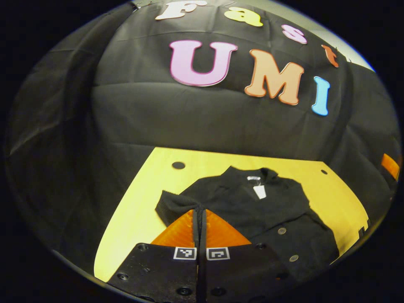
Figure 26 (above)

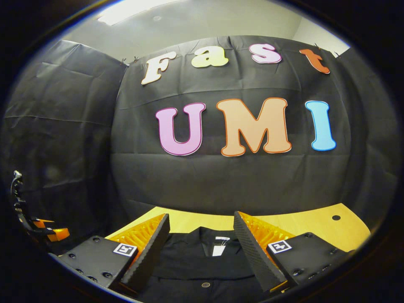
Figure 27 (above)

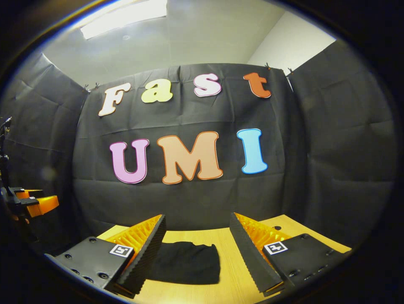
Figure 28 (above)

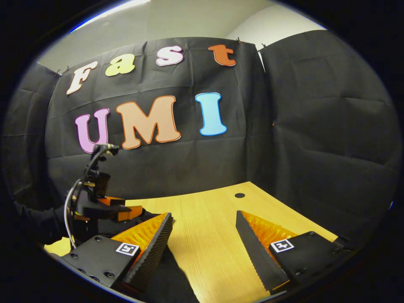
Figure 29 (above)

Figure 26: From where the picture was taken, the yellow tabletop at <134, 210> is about 28.7 cm away.
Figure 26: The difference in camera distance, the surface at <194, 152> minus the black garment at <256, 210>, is 30.6 cm.
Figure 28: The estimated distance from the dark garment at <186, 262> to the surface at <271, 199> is 63.0 cm.
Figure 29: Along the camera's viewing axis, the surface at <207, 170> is 81.1 cm out.
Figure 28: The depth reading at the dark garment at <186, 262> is 34.6 cm.
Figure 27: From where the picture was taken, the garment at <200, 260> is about 26.0 cm away.
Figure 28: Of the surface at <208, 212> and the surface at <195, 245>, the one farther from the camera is the surface at <208, 212>.
